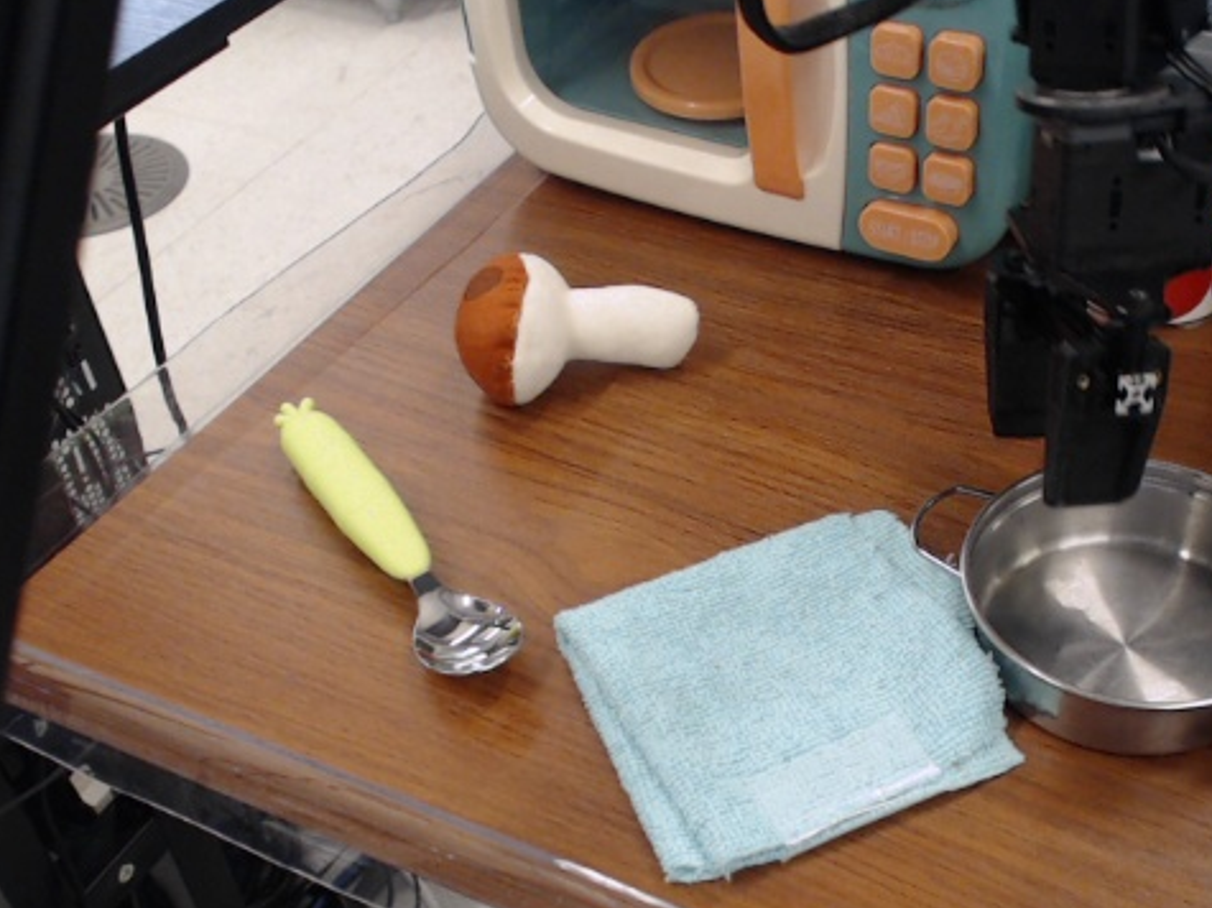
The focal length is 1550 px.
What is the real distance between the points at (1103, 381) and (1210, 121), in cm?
7.4
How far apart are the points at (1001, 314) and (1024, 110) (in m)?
0.07
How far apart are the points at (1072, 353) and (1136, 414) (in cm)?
2.6
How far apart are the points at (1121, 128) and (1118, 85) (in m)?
0.01
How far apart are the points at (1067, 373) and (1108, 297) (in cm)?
2.3
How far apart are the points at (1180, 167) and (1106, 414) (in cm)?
6.9
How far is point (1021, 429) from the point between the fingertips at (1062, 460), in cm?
2.6
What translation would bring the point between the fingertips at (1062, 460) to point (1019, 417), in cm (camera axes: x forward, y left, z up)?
2.0, 1.0, 1.5
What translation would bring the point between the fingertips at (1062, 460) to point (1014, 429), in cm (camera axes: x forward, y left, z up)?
2.1, 1.2, 1.2
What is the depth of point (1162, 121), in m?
0.41
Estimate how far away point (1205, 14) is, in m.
0.42
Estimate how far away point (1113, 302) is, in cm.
39.8
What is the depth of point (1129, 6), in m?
0.39
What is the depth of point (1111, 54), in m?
0.40
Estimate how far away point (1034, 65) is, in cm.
40.9
